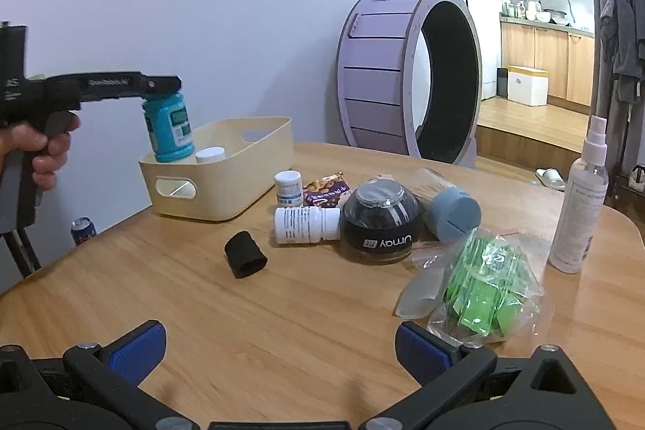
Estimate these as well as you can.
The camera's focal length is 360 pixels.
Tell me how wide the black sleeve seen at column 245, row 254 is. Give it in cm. 3.0 centimetres
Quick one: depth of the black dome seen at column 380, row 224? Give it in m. 0.270 metres
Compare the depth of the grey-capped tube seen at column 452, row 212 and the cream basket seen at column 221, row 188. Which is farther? The cream basket
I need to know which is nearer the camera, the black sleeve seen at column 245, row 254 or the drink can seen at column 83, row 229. The black sleeve
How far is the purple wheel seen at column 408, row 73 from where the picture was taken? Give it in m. 0.961 metres
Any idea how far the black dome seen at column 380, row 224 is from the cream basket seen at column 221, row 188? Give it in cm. 16.7 centimetres
